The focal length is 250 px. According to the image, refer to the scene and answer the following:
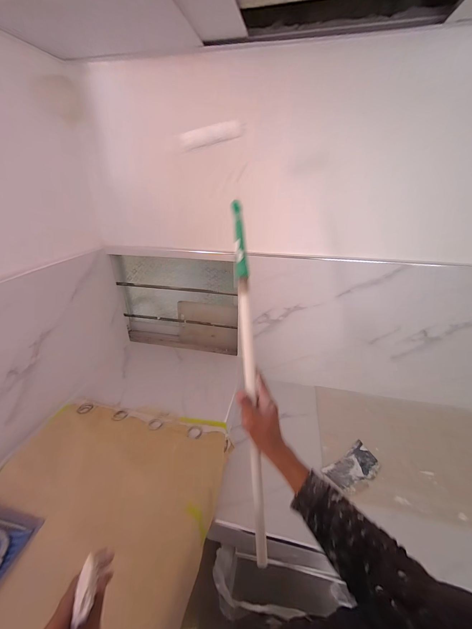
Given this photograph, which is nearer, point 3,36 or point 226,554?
point 3,36

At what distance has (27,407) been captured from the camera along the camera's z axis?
812 millimetres

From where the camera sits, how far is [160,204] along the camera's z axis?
1.04 meters

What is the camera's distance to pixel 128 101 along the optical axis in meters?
0.86

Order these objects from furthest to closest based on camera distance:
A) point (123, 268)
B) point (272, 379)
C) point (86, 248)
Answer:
point (123, 268) → point (272, 379) → point (86, 248)

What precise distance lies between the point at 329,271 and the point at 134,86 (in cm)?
94.4

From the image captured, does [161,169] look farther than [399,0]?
Yes

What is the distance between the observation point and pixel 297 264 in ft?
3.36

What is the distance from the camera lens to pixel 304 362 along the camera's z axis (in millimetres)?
1093

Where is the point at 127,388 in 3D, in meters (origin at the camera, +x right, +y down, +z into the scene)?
(-0.457, 0.312, 1.035)

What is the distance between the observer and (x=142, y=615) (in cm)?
49.5

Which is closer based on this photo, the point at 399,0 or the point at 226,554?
the point at 399,0

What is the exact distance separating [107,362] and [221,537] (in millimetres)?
1069

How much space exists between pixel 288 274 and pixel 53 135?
3.257 ft

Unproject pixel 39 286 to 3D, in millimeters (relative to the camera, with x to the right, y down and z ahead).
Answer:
(-645, -92, 807)

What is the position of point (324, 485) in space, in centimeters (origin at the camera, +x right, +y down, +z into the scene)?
(14.3, 27.9, 40.1)

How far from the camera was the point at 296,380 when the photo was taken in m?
1.12

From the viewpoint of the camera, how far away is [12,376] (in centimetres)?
75.2

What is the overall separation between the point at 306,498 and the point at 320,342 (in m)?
0.72

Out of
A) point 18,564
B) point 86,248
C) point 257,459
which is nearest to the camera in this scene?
point 257,459

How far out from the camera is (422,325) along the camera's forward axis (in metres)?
0.96

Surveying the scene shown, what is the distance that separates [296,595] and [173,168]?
1.92 meters

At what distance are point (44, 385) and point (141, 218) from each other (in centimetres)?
73.7
